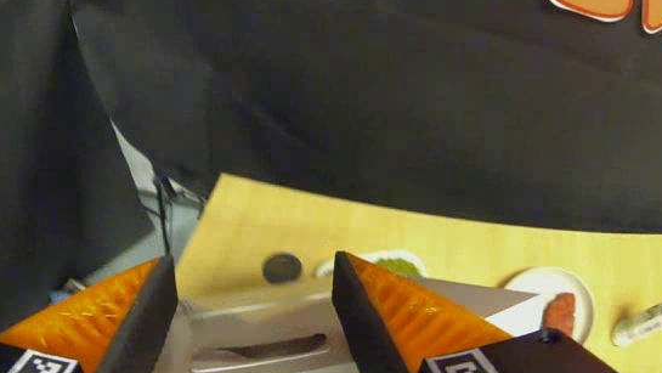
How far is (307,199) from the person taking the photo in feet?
2.037

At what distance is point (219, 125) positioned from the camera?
0.754m

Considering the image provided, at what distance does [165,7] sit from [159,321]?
584mm

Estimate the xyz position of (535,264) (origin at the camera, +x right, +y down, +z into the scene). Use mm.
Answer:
(337, 159, 569)

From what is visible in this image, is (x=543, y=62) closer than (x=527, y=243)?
Yes

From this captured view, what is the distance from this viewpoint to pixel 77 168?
0.663 meters

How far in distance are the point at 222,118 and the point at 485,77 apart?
0.496 metres

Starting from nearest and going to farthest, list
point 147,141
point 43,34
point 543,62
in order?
point 543,62, point 43,34, point 147,141

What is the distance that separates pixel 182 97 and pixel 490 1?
0.589 metres

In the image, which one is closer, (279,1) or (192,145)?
(279,1)

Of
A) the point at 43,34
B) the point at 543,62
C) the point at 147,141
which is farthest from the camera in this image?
the point at 147,141

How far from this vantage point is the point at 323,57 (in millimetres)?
501

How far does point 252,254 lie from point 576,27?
0.538 metres

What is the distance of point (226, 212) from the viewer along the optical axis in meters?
0.588

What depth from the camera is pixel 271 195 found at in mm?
618

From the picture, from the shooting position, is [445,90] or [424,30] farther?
[445,90]

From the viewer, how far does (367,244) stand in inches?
22.82

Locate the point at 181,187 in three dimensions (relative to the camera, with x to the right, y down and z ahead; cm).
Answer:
(-41.1, 1.4, 102.5)

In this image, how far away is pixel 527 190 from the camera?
2.014ft

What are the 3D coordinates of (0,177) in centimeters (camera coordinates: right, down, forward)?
(-51.7, 1.6, 45.8)

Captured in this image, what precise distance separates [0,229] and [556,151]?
896mm

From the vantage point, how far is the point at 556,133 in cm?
49.1

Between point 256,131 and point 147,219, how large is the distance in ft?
2.088
